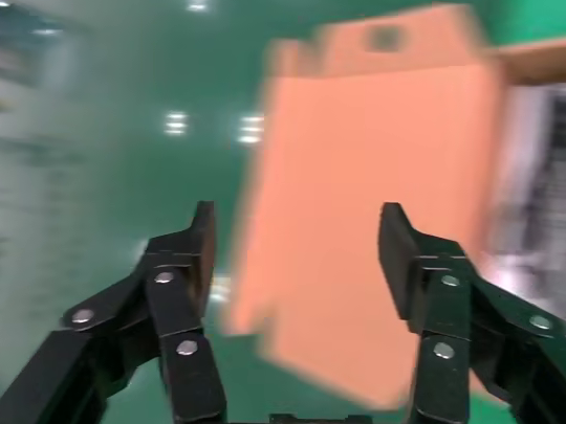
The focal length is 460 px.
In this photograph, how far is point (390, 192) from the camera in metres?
0.386

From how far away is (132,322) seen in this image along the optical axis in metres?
0.111

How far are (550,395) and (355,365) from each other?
32.4cm

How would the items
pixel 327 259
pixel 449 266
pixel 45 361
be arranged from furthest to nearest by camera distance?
pixel 327 259
pixel 449 266
pixel 45 361

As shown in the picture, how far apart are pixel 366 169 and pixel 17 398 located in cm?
35.3

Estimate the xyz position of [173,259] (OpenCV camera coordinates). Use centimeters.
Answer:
(-3.0, 1.3, 12.6)

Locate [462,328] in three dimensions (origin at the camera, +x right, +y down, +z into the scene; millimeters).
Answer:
(39, 25, 100)

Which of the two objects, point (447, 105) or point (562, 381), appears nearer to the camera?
point (562, 381)

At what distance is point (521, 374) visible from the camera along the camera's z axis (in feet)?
0.347

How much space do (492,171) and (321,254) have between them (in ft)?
0.560

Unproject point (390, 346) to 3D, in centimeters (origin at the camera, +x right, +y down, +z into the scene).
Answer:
(8.8, 11.1, 37.9)

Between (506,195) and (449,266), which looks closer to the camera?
(449,266)

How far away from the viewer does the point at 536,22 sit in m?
0.330

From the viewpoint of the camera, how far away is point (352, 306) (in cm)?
40.9

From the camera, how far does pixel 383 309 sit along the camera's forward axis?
38.6 cm

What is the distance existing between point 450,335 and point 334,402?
1.160 ft

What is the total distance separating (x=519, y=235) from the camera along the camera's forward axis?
325 millimetres

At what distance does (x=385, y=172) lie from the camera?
0.390m

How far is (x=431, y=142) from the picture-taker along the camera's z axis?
359mm

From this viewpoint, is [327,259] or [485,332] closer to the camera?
[485,332]

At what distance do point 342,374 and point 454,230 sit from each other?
0.554ft

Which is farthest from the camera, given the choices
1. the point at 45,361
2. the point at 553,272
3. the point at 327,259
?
the point at 327,259

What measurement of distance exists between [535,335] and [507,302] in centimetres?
1.3
